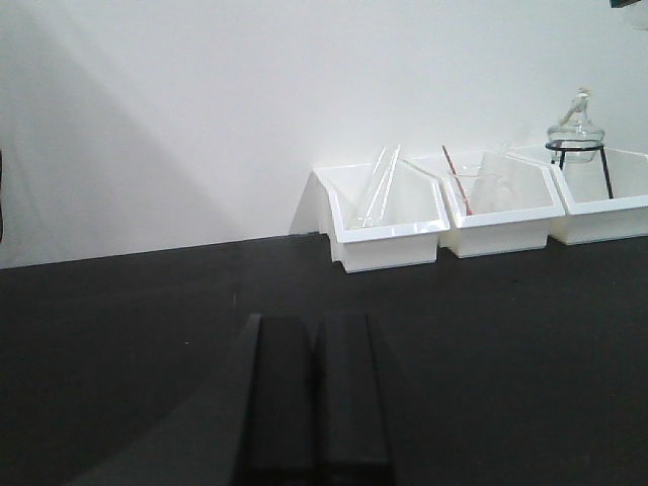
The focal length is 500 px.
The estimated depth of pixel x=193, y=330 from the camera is 57.6 cm.
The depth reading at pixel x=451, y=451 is 7.4 cm.
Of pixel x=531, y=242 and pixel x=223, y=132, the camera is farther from pixel x=223, y=132.
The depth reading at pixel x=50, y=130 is 79.0 cm.
